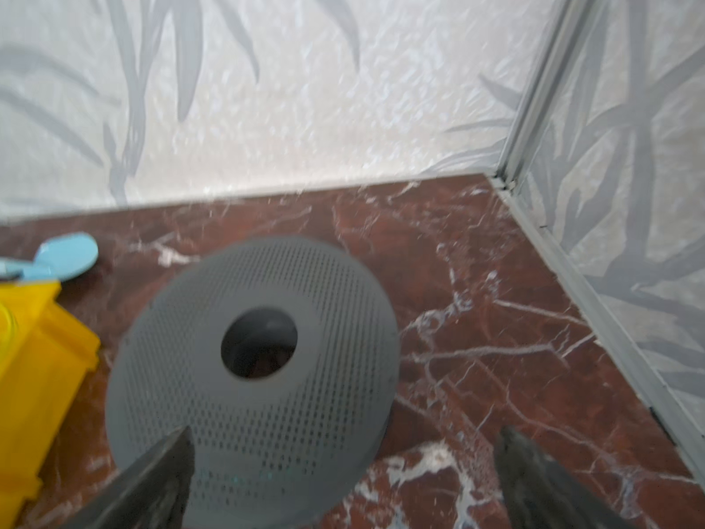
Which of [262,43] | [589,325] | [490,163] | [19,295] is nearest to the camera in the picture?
[19,295]

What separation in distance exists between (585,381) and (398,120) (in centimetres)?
35.6

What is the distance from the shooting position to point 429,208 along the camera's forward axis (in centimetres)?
40.5

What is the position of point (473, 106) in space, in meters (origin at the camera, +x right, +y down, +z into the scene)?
(0.169, -0.207, 0.430)

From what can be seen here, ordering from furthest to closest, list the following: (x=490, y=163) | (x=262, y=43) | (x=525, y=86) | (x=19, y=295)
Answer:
(x=490, y=163), (x=525, y=86), (x=262, y=43), (x=19, y=295)

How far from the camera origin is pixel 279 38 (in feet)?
1.13

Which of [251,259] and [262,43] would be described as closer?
[251,259]

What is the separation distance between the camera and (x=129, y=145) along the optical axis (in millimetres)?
399

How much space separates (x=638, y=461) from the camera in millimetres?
226

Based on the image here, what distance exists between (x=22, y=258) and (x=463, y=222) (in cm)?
55.7

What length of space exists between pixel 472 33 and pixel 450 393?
0.38 metres

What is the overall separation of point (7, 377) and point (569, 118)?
594mm

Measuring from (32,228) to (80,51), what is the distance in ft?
0.77

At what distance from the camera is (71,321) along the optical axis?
0.818 feet

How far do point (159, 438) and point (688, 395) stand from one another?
42.3 cm

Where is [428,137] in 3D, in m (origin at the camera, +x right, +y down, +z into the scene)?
(0.112, -0.177, 0.453)

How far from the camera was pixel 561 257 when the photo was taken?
1.333ft

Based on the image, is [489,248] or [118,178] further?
[118,178]

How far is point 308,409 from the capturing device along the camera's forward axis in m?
0.19

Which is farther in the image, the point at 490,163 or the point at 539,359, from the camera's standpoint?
the point at 490,163

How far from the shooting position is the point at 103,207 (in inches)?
17.73

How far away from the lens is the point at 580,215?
0.39 m

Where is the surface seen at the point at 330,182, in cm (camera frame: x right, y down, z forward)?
(-3.5, -11.7, 46.2)
